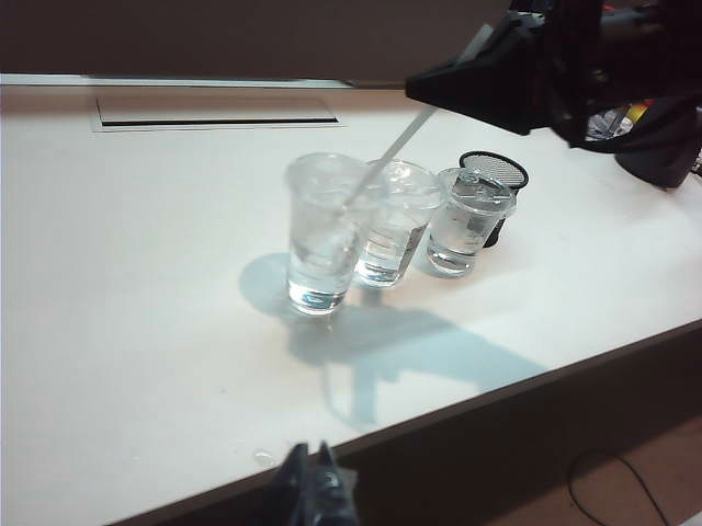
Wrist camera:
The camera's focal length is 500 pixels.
How far from the spot at pixel [648, 207] is the spot at pixel [480, 329]? (in metres) Answer in a sentence.
The actual distance between the spot at pixel [480, 329] and the spot at pixel [648, 207] is close to 0.515m.
what depth is the spot at pixel [353, 70] at
(in metres) Answer in a sentence.
Looking through the camera, the spot at pixel [353, 70] is about 0.981m away.
Next: depth of the spot at pixel [145, 27] minus depth of the spot at pixel [91, 469]. (in metres) Answer in a sentence.
Behind the spot at pixel [91, 469], at a greater camera distance, sits the spot at pixel [145, 27], by 0.412m.
i need the depth for the spot at pixel [480, 329]
(in metres) Answer in a sentence.
The camera is separated from the spot at pixel [480, 329] by 0.555m.
If I'm looking through this camera, how far away is the spot at pixel [648, 207]? (in metres) Answer in a sentence.
The range from the camera to the spot at pixel [648, 207] is 0.872m.
